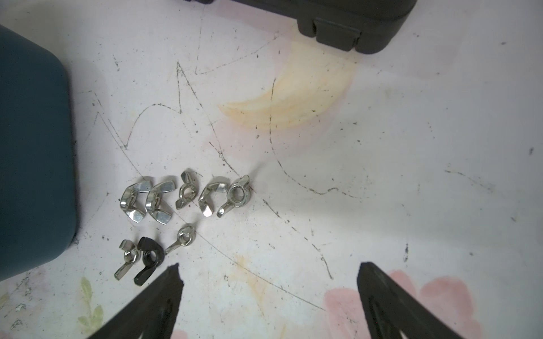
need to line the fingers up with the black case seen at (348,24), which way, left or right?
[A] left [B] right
[B] right

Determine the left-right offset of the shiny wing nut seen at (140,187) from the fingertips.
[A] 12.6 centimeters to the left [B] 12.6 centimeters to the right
[A] 12.6 centimeters to the left

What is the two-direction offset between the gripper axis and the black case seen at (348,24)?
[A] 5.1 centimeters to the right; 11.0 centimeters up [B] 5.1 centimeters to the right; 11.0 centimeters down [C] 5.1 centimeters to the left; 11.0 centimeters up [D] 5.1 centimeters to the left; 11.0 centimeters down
[A] 5.1 centimeters to the right; 11.0 centimeters up

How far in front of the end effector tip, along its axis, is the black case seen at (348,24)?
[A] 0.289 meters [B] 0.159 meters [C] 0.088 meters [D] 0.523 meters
[C] 0.088 meters

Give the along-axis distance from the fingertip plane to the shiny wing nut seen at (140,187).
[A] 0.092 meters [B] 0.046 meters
[A] 0.092 meters

